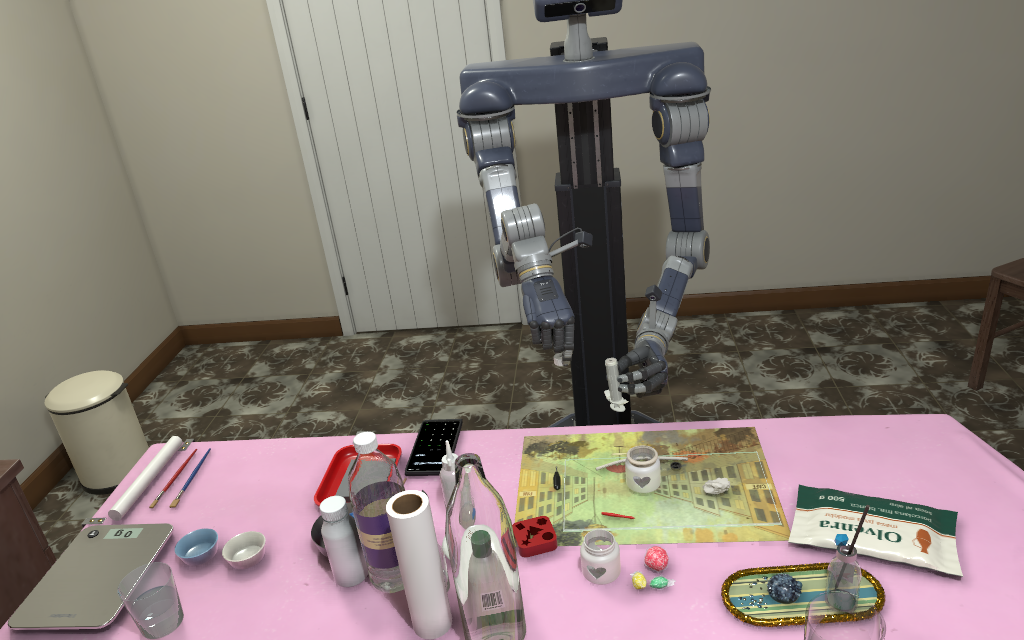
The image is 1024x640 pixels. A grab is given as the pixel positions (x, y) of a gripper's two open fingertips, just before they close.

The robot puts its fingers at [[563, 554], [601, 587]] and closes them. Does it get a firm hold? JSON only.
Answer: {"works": false, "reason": "slips"}

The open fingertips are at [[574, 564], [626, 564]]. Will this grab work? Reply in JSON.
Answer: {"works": true}

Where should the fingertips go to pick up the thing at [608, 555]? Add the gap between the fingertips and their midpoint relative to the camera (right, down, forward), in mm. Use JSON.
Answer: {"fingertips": [[571, 568], [632, 557]], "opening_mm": 89, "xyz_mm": [130, 350, 1120]}

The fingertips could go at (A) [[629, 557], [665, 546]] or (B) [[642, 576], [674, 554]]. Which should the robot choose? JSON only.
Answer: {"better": "B", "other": "slips"}

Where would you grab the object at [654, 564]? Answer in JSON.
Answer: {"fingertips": [[636, 563], [675, 564]]}

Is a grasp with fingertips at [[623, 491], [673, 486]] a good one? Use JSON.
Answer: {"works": false, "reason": "misses"}

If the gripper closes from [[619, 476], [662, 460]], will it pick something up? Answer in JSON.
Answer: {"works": true}

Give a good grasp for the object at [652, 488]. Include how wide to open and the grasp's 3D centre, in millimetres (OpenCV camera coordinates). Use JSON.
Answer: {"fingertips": [[620, 469], [665, 468]], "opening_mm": 74, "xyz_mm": [217, 248, 1291]}

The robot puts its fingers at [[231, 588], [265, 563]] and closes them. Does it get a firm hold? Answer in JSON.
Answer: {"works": false, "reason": "finger_hits_object"}

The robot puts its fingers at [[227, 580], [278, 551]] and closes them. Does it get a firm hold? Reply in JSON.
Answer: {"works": true}

